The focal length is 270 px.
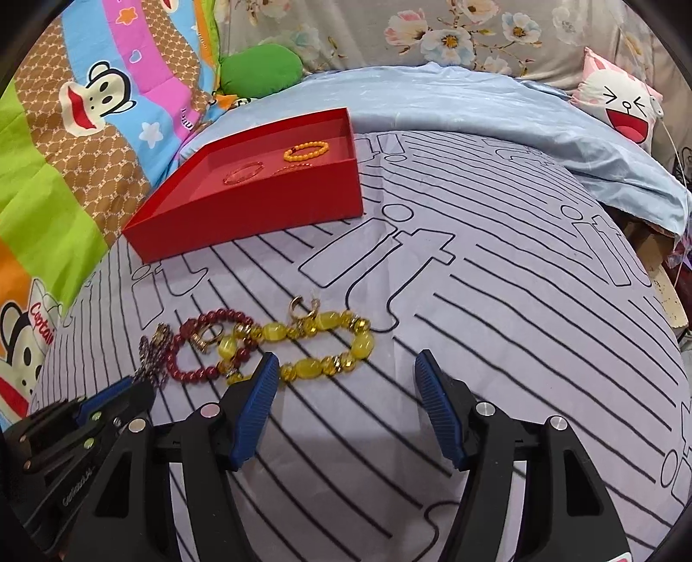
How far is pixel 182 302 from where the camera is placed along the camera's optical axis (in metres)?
0.183

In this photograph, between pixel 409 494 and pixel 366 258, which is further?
pixel 366 258

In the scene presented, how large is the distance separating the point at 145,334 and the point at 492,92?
2.768ft

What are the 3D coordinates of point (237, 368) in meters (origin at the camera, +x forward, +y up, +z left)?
(0.141, -0.045, 0.063)

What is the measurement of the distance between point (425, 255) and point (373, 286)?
4.3 cm

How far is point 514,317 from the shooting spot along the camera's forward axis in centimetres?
13.0

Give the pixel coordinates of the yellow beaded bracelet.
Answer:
(320, 346)

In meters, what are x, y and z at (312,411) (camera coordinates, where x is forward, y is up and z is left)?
(0.120, -0.058, 0.017)

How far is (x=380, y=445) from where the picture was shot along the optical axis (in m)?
0.104

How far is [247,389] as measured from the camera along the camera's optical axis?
0.290 feet

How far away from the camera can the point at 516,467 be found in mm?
82

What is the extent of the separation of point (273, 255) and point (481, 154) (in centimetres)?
27.4

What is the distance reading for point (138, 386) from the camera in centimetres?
12.0

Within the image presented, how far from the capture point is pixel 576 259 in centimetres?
14.6

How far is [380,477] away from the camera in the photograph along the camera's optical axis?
94 millimetres

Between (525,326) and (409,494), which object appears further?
(525,326)

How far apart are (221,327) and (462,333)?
14.6 cm
